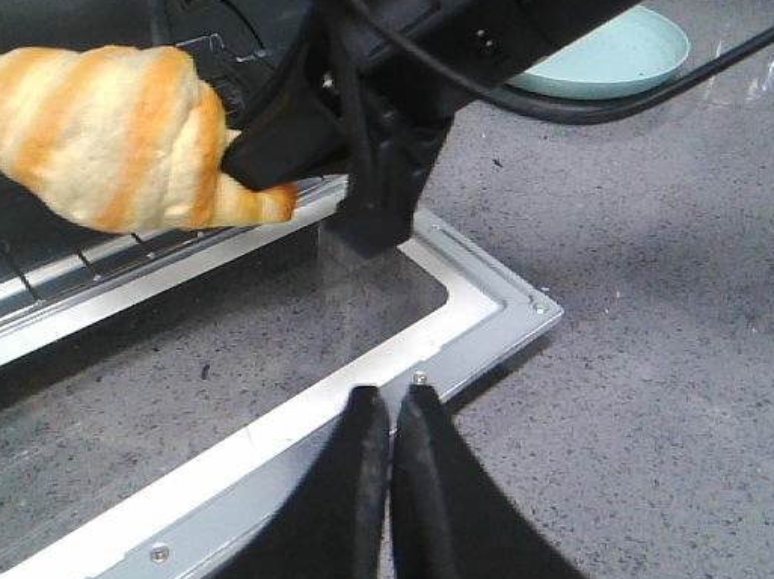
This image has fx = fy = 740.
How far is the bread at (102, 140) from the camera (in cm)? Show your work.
Actual span ~ 6.8 cm
Edge pixels: (101, 47), (104, 230)
Span in pixels = sqrt((104 - 101)**2 + (230 - 47)**2) = 183 px
Distance from the camera = focal length * actual span / span in pixels = 740 * 6.8 / 183 = 27.5 cm
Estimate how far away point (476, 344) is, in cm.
33.4
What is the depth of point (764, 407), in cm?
35.4
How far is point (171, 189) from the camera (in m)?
0.269
